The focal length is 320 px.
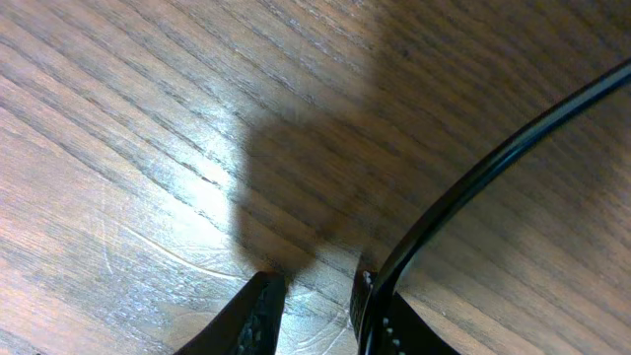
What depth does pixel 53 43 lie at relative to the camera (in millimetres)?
77

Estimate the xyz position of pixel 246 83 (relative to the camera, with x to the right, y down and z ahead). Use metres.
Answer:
(-0.017, -0.023, 0.078)

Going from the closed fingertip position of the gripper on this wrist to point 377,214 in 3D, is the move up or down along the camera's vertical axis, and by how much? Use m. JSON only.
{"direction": "up", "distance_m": 0.024}

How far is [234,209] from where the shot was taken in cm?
8.8

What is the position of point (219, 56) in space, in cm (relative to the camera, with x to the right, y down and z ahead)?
(-2.4, -2.9, 7.6)

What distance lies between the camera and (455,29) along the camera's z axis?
73 millimetres

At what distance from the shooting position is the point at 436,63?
0.075m

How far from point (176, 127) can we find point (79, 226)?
43 mm

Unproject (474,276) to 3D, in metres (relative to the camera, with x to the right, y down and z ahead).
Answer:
(0.046, 0.029, 0.093)

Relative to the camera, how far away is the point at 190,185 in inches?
3.41

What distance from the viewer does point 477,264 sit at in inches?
3.60

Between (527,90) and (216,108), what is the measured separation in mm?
76

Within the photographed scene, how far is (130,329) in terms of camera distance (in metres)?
0.102

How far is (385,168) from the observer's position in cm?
8.4

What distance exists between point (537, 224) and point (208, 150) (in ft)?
0.299

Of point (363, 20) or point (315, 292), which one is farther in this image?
point (315, 292)

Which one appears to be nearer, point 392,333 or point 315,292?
point 392,333

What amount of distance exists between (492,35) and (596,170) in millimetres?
45

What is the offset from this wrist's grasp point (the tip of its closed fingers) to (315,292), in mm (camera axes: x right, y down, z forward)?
(0, 1, 1)

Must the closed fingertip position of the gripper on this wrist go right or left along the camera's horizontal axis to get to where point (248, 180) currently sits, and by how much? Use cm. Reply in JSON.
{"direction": "left", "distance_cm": 1.8}

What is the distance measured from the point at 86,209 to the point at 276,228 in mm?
54

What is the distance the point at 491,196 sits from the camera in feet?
0.279

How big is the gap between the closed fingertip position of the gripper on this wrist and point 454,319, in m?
0.044

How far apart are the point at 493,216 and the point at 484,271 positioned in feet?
0.058
